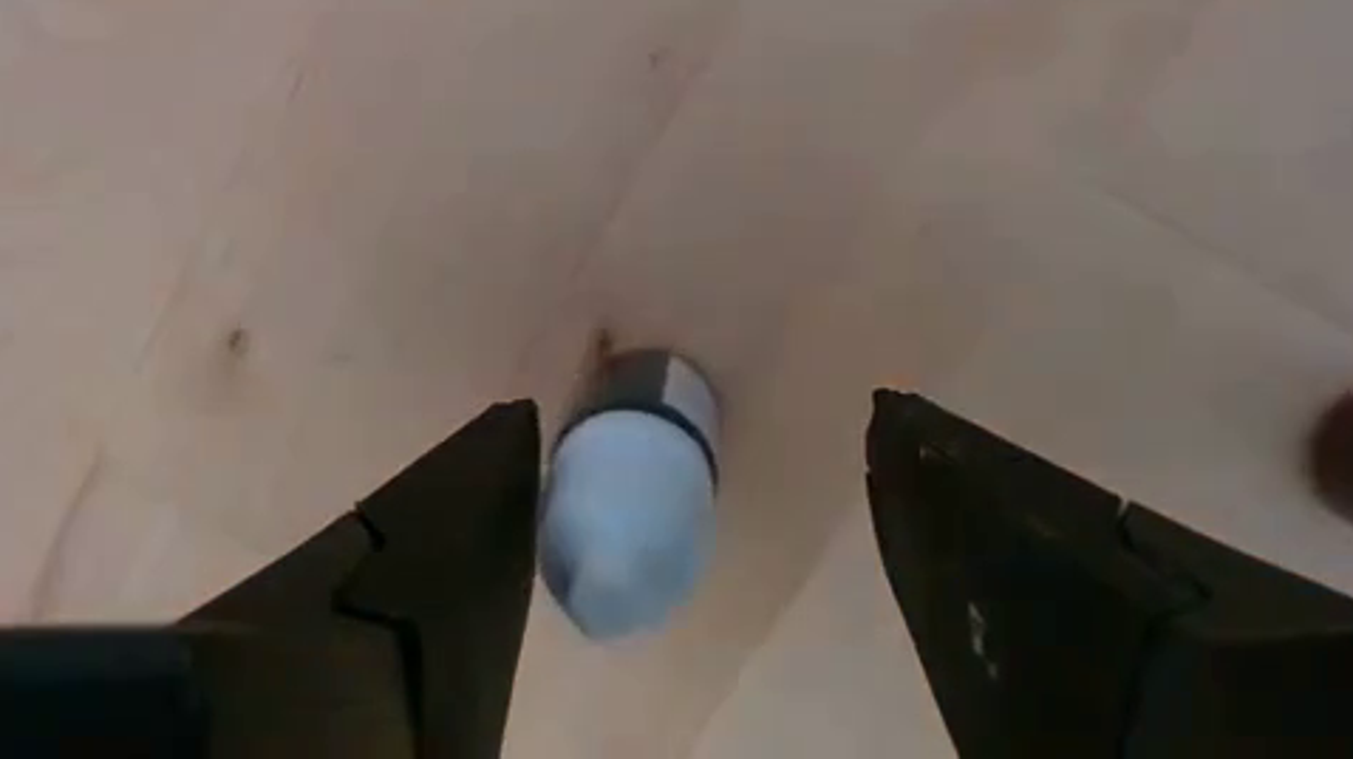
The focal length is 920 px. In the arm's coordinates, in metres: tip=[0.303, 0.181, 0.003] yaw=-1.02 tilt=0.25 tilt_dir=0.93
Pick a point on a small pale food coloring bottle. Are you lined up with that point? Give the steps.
Small pale food coloring bottle: at (626, 502)
Spot straight below the gripper: (695, 418)
Offset right in the picture ≈ -0.006 m
Offset up in the picture ≈ -0.001 m
Picture right, in the arm's axes = (cos(yaw), sin(yaw)) = (cos(-1.02), sin(-1.02)) = (0.523, -0.852)
Picture up, in the arm's axes = (-sin(yaw), cos(yaw)) = (0.852, 0.523)
Move = offset right * picture right + offset up * picture up = -0.006 * (0.523, -0.852) + (-0.001) * (0.852, 0.523) = (-0.004, 0.005) m
New position = tip + move = (0.303, 0.181) + (-0.004, 0.005) = (0.299, 0.186) m
Distance to move = sqrt((-0.004)^2 + 0.005^2) = 0.006 m
Lined up (within 0.02 m)? 0.006 < 0.02, so yes
